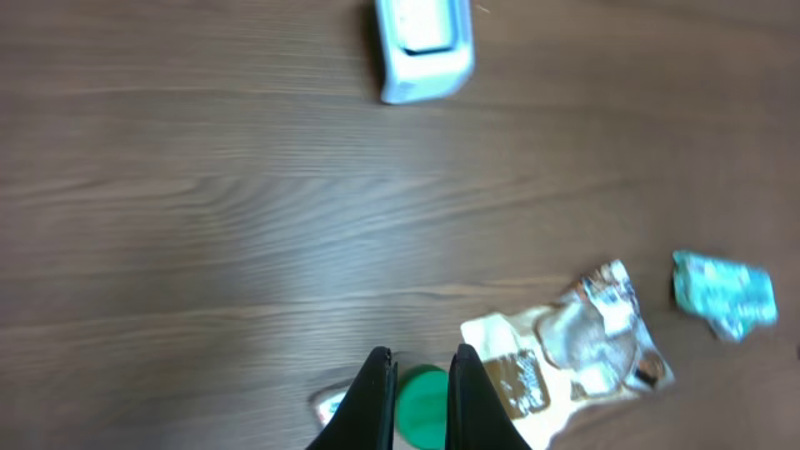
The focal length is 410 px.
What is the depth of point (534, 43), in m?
0.525
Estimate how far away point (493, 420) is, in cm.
6.2
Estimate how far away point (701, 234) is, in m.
0.575
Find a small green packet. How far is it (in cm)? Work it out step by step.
Position in the image: (723, 288)
Edges: (715, 332), (730, 261)
Apparent size = √((730 - 715)² + (332 - 261)²) = 73 px
Real size ≈ 9.9 cm
Depth = focal length · real size / apparent size = 410 · 9.9 / 73 = 55.6 cm
